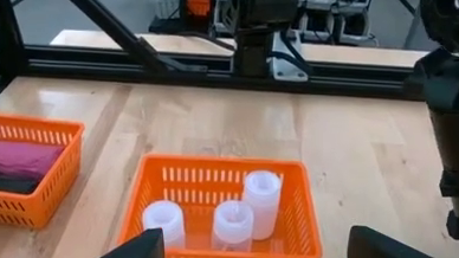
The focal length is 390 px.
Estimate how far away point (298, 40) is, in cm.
64.0
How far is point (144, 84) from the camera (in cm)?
56.9
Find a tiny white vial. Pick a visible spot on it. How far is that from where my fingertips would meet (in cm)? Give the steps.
Where the fingertips would meet: pixel (254, 244), depth ≈ 10.9 cm
Tiny white vial: pixel (162, 214), depth ≈ 29.5 cm
Forward = object depth − fingertip depth = 29.5 − 10.9 = 18.6 cm
Right of the fingertips ≈ -5.3 cm
Down from the fingertips ≈ 0.9 cm
Straight-line distance = √(forward² + right² + down²) = √(18.6² + (-5.3)² + 0.9²) = 19.4 cm
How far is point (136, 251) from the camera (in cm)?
8.8
